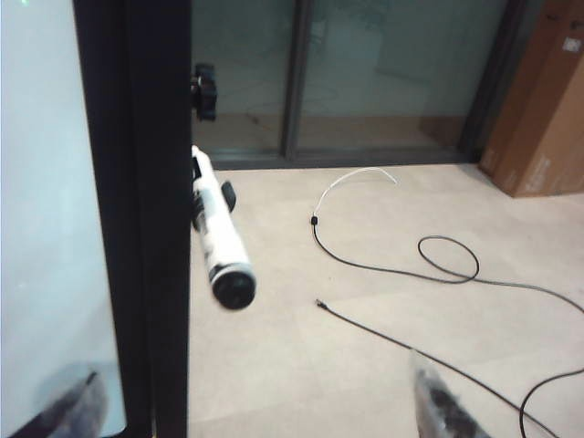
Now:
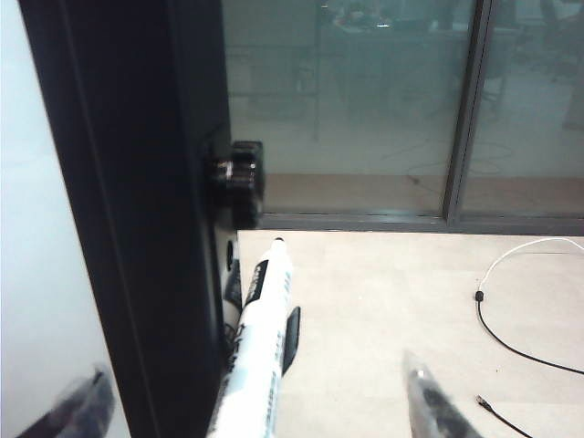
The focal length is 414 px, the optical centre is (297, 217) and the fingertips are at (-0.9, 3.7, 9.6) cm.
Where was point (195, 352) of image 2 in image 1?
[178, 201]
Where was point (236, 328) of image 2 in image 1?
[193, 193]
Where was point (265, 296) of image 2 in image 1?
[203, 174]
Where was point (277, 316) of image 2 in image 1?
[217, 185]
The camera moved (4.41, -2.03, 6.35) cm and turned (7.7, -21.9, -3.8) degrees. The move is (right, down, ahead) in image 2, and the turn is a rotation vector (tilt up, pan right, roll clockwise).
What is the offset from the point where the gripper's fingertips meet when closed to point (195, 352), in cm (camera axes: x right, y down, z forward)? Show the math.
Match in image 1: (178, 201)
Lens distortion: small
With the camera's turn undone = (178, 201) rotated by (-7.7, 21.9, 3.8) degrees = (339, 255)
Parallax in x = 339 − 195 = 144 px
Pixels from centre = 339 − 297 = 42 px
Depth = (focal length × move right − pixels from centre × move ahead) / parallax = (414 × 4.41 − 42 × 6.35) / 144 = (1825.74 − 266.7) / 144 = 1559.04 / 144 = 10.8 cm
Right of the camera = (x − centre x) × depth / focal length = (195 − 297) × 10.8 / 414 = -2.7 cm
Down from the camera = (y − centre y) × depth / focal length = (352 − 217) × 10.8 / 414 = 3.5 cm
From the fingertips = (right, down, depth) − fingertips = (-2.7, 3.5, 10.8) − (-0.9, 3.7, 9.6) = (-1.8, -0.2, 1.2) cm
Is that point where the fingertips would close? maybe
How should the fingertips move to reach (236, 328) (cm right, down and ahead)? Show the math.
Match in image 1: (193, 193)
Lens distortion: small
With the camera's turn undone = (193, 193) rotated by (-7.7, 21.9, 3.8) degrees = (354, 248)
Parallax in x = 354 − 236 = 118 px
Pixels from centre = 354 − 297 = 57 px
Depth = (focal length × move right − pixels from centre × move ahead) / parallax = (414 × 4.41 − 57 × 6.35) / 118 = (1825.74 − 361.95) / 118 = 1463.79 / 118 = 12.4 cm
Right of the camera = (x − centre x) × depth / focal length = (236 − 297) × 12.4 / 414 = -1.8 cm
Down from the camera = (y − centre y) × depth / focal length = (328 − 217) × 12.4 / 414 = 3.3 cm
From the fingertips = (right, down, depth) − fingertips = (-1.8, 3.3, 12.4) − (-0.9, 3.7, 9.6) = (-0.9, -0.4, 2.8) cm
Is that point where the fingertips would close? no
